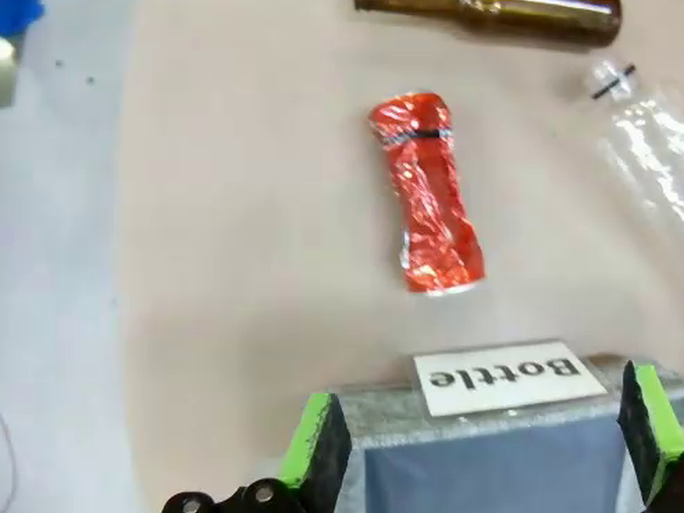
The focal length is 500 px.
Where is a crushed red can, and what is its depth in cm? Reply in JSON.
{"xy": [442, 262], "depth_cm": 30.4}
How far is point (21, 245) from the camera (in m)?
0.829
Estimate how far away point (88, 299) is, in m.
0.844
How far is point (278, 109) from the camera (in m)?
0.337
